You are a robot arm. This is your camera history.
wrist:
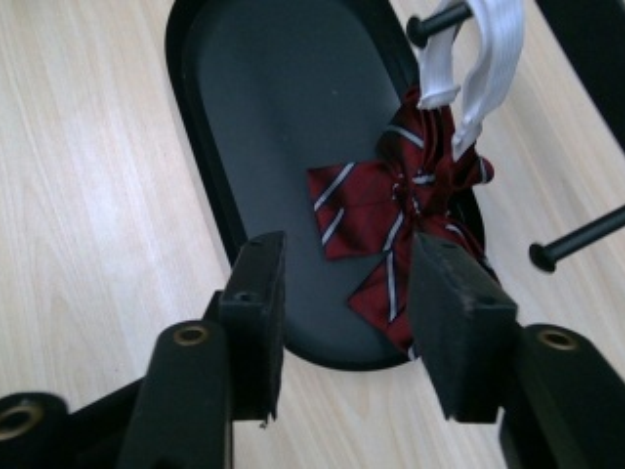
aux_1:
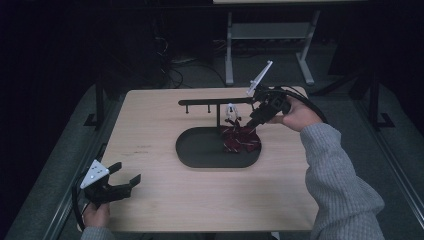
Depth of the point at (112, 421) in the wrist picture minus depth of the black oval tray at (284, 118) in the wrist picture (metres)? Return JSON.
{"estimate_m": -0.238}
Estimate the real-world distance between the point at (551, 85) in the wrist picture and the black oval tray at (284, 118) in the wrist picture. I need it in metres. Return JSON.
{"estimate_m": 0.192}
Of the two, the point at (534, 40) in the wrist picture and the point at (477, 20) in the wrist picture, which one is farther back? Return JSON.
{"estimate": "point at (534, 40) in the wrist picture"}
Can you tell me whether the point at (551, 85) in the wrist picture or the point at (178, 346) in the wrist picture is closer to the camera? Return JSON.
{"estimate": "point at (178, 346) in the wrist picture"}
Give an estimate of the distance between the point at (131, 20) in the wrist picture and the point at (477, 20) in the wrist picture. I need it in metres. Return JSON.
{"estimate_m": 0.295}
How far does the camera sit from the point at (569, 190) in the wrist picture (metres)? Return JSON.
{"estimate_m": 0.291}
